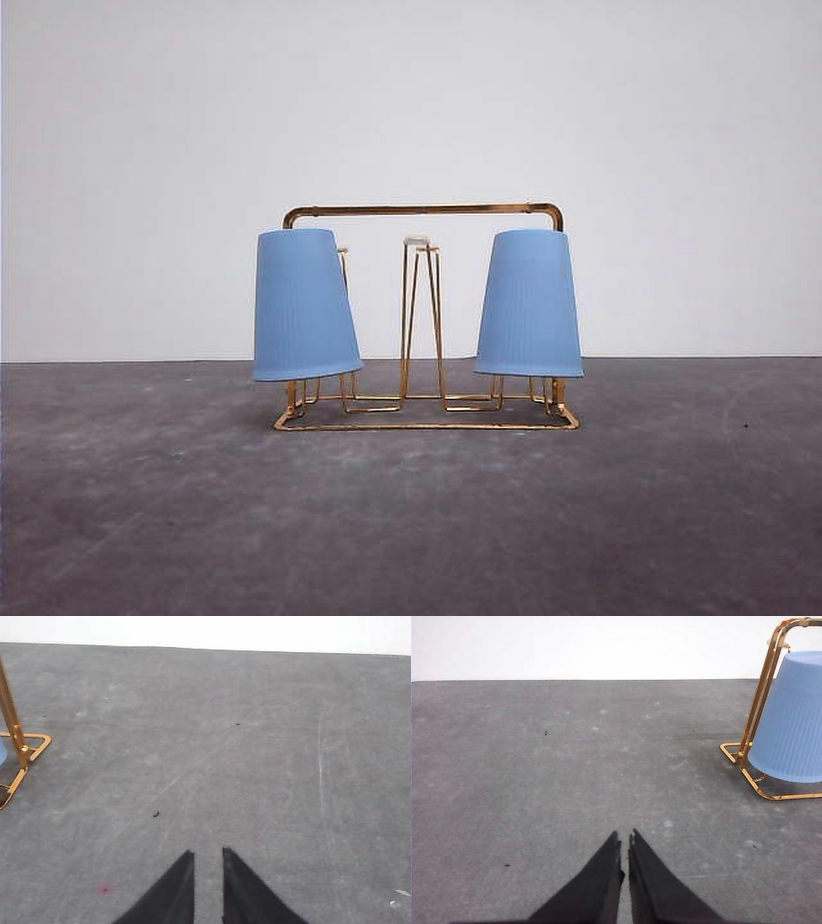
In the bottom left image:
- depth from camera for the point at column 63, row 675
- roughly 0.565m
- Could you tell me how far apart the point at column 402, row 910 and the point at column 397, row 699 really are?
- roughly 0.360m
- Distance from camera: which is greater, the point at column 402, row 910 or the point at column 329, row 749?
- the point at column 329, row 749
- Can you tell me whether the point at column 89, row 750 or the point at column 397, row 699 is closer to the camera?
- the point at column 89, row 750
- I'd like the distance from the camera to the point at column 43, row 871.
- roughly 0.263m
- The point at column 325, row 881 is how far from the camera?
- roughly 0.263m
